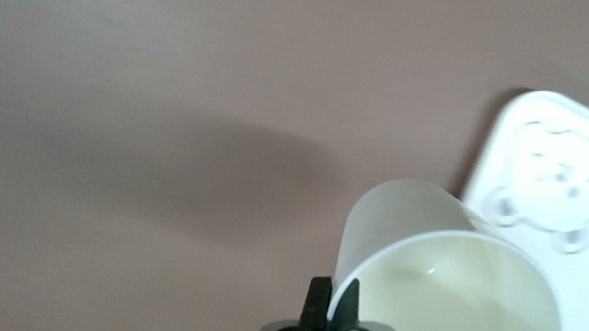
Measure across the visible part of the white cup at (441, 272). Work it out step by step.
Real size ≈ 7.8 cm
Endpoints: (341, 239), (559, 311)
Size in pixels = √((559 − 341)² + (311 − 239)²) = 230 px
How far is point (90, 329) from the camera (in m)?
0.290
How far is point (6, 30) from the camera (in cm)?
26.1
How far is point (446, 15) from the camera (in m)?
0.303
